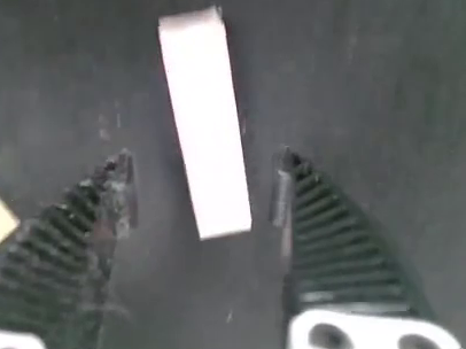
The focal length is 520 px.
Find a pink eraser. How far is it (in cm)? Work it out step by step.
Pixel: (206, 122)
Opposite edges: (177, 128), (238, 118)
Apparent size = √((238 - 177)² + (128 - 118)²) = 62 px
Actual size ≈ 1.8 cm
Distance from the camera = focal length · actual size / apparent size = 520 · 1.8 / 62 = 15.1 cm
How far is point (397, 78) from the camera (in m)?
0.155
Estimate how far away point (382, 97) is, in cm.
15.7
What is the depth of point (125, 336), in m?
0.186
